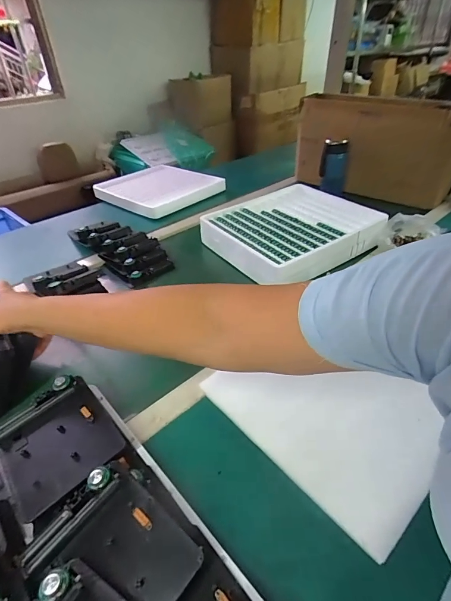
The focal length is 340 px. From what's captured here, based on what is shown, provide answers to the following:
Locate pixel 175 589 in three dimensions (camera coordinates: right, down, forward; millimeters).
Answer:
(-39, 229, 270)

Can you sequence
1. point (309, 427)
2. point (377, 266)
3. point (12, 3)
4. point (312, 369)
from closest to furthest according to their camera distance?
point (377, 266) → point (312, 369) → point (309, 427) → point (12, 3)

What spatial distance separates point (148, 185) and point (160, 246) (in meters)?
0.431

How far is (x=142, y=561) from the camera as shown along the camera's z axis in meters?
0.289

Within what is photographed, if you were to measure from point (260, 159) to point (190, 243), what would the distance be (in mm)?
722

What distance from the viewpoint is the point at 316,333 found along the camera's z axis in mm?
258

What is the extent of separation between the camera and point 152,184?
3.644ft

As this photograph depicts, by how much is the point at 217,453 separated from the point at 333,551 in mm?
148

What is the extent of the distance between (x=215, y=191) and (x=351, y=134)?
0.410 metres

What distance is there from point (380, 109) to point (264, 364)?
924 millimetres

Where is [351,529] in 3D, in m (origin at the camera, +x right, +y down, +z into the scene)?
(0.121, 0.221, 0.328)

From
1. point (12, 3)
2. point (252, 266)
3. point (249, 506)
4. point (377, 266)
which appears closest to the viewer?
point (377, 266)

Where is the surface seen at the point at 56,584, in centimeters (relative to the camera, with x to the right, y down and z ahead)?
(-12.6, 21.2, 25.5)

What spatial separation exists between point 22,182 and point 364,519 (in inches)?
84.27

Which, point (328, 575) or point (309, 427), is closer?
point (328, 575)

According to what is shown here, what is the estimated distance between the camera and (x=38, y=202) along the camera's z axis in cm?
189.2

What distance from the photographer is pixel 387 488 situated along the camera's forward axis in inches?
13.58

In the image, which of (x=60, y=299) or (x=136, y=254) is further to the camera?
(x=136, y=254)

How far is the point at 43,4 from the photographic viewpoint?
1543 millimetres

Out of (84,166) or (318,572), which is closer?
(318,572)

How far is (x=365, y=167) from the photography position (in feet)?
3.106

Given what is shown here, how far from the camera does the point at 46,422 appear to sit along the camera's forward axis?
393mm

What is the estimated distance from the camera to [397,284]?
0.220 meters
